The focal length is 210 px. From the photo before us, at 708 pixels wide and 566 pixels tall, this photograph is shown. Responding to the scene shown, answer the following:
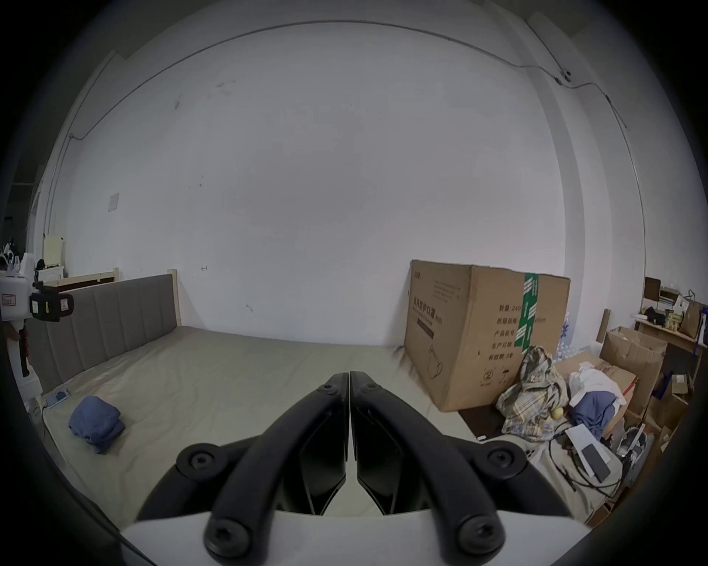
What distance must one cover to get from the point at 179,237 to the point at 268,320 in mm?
929

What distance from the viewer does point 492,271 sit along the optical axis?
50.8cm

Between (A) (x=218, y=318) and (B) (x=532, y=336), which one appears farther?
(A) (x=218, y=318)

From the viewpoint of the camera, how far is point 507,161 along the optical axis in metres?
0.974

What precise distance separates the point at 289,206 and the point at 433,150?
89.4 cm

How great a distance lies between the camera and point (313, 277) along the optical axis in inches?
45.20

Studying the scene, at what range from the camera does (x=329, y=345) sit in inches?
45.35

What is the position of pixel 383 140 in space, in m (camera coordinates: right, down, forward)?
(0.167, -0.817, 1.014)

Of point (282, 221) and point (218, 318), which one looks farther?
point (218, 318)

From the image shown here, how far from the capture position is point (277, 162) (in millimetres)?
1058

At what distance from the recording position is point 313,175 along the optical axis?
1063 millimetres

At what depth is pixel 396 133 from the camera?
100.1cm

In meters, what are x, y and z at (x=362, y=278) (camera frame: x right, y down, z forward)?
(0.044, -0.029, 1.137)

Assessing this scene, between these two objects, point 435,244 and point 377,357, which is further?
point 435,244

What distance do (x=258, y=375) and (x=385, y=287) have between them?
0.777 meters

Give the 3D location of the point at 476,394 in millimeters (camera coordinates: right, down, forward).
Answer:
(413, 371, 564)

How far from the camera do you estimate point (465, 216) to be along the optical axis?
105.5cm

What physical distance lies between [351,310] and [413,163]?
2.975ft

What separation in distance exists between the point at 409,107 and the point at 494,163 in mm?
638

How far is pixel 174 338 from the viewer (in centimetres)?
100.7

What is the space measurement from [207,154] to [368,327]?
1622mm
